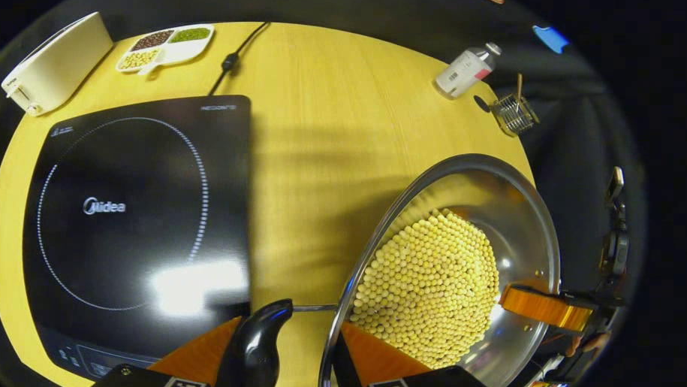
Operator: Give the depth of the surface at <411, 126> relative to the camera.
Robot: 29.3 centimeters
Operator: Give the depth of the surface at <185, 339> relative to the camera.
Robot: 11.4 centimeters
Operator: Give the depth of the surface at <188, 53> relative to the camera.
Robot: 22.1 centimeters
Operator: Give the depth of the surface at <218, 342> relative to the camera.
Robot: 7.9 centimeters
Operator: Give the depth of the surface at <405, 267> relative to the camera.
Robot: 16.9 centimeters
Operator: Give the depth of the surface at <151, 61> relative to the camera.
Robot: 19.4 centimeters
